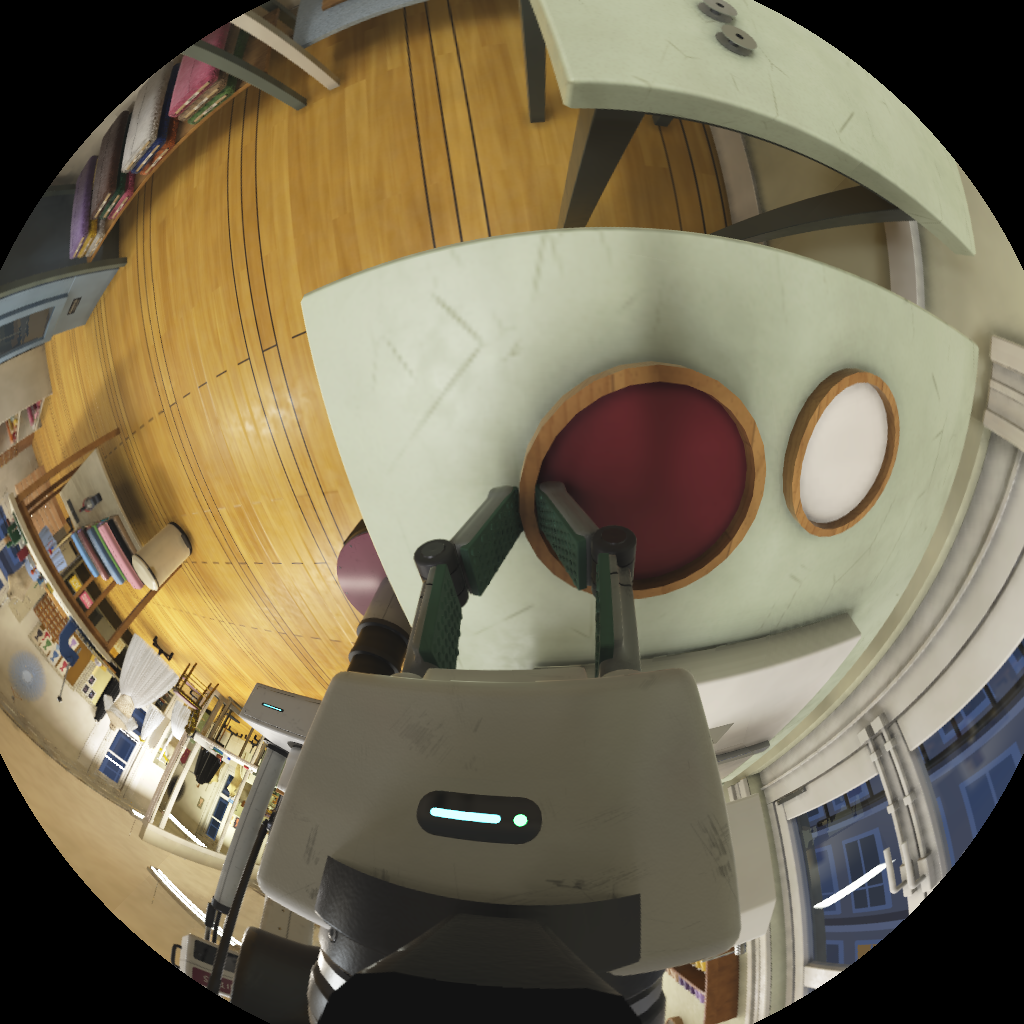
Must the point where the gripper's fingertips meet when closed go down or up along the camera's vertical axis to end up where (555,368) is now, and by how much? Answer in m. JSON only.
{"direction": "up", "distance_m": 0.074}

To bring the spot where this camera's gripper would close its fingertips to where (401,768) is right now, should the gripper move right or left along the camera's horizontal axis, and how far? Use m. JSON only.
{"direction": "left", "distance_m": 0.026}

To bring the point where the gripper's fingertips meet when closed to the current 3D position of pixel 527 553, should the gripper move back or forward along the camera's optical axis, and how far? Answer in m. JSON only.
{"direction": "forward", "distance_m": 0.065}

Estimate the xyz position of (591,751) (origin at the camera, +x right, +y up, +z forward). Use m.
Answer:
(0.013, -0.038, 0.044)

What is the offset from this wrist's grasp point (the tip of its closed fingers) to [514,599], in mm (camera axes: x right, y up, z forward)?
(-6, -63, 88)

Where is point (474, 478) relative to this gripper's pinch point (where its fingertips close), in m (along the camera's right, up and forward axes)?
(-0.030, 0.021, 0.039)

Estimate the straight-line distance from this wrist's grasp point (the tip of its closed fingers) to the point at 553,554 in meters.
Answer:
0.03

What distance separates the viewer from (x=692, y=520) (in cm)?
16.5

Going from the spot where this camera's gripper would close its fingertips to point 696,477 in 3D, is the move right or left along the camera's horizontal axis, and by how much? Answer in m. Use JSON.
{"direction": "right", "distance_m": 0.084}

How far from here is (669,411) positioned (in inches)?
5.40

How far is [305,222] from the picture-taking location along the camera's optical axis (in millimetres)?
637

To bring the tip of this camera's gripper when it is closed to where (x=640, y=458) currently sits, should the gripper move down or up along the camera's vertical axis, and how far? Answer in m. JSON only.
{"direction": "up", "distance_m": 0.027}

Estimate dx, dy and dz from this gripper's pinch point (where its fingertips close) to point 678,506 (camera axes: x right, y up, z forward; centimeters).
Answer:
(7.8, 0.4, 0.3)

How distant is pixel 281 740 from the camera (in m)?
0.48

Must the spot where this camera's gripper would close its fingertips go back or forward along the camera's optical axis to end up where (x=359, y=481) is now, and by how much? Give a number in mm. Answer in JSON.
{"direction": "forward", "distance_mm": 46}

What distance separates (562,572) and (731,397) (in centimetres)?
12.0

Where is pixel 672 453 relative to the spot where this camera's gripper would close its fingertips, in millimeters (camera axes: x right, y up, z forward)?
(68, 29, -11)

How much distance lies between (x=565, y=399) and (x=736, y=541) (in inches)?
4.80

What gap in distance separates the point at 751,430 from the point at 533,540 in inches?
4.70

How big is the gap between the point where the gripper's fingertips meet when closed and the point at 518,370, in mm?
74
